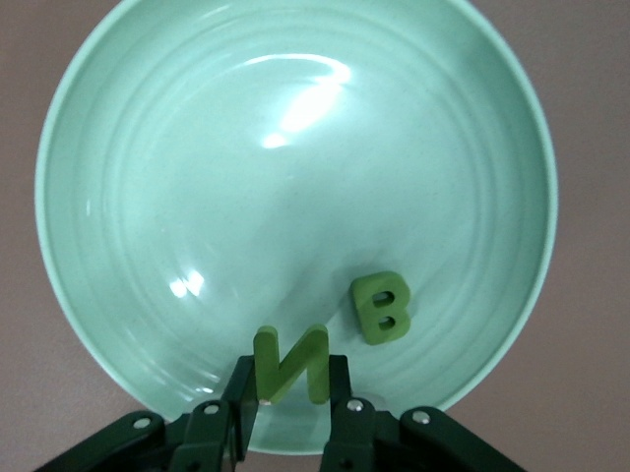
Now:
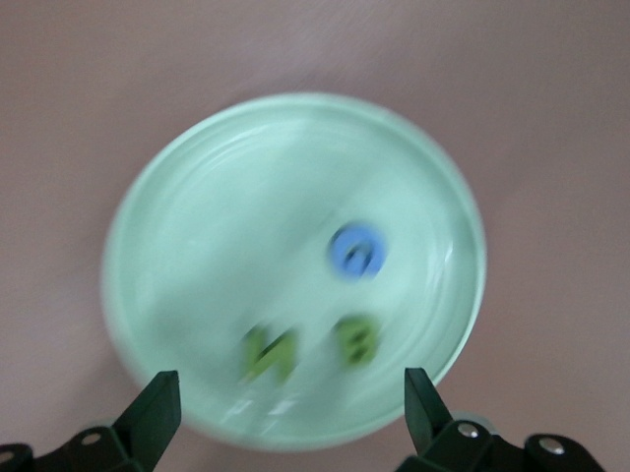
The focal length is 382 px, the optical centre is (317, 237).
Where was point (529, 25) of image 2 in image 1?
out of view
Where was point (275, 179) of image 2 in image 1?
[246, 94]
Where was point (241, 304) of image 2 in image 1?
[220, 269]
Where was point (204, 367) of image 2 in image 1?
[177, 354]
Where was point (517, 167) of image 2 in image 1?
[585, 48]
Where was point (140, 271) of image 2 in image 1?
[82, 226]
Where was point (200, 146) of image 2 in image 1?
[138, 46]
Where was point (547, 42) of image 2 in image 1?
out of view
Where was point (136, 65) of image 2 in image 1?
out of view
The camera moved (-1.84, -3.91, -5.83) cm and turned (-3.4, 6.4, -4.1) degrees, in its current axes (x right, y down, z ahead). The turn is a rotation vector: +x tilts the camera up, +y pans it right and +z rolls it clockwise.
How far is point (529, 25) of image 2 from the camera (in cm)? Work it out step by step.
In image 1: out of view, so can't triangulate
Estimated depth ~ 19.9 cm
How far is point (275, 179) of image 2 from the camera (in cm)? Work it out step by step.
In image 1: (246, 94)
Lens distortion: small
With the camera's turn undone = (246, 94) rotated by (3.4, -6.4, 4.1) degrees = (210, 57)
Shift in y = 57 - 179 = -122 px
Pixels from centre = 57 - 237 = -180 px
Depth = (focal length * move down - pixels from centre * move ahead) / shift = (382 * (-3.91) - (-180) * (-5.83)) / (-122) = (-1493.62 - 1049.4) / (-122) = -2543.02 / (-122) = 20.8 cm
